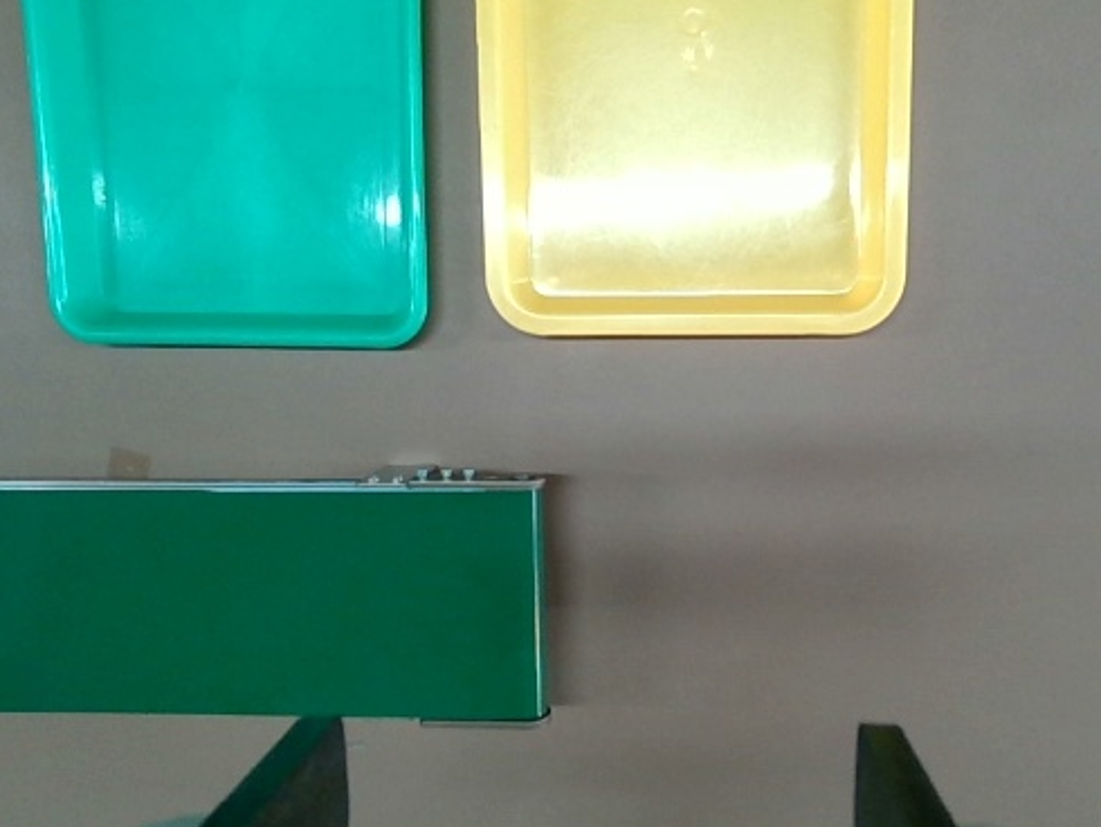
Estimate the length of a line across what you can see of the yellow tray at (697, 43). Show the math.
Real size ≈ 26.3 cm
Edge pixels: (481, 110), (908, 110)
Size in pixels = 908 - 481 = 427 px
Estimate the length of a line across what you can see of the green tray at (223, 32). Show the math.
Real size ≈ 25.0 cm
Edge pixels: (35, 119), (422, 113)
Size in pixels = √((422 - 35)² + (119 - 113)²) = 387 px
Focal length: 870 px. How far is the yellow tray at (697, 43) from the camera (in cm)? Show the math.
Depth = focal length × real size / size in pixels = 870 × 26.3 / 427 = 53.6 cm
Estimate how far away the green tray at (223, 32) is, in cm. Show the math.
Depth = focal length × real size / size in pixels = 870 × 25.0 / 387 = 56.2 cm
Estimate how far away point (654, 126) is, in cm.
55.9
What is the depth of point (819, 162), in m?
0.558
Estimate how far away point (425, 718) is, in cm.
55.2
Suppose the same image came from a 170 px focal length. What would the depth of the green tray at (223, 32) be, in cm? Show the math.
Depth = focal length × real size / size in pixels = 170 × 25.0 / 387 = 11.0 cm
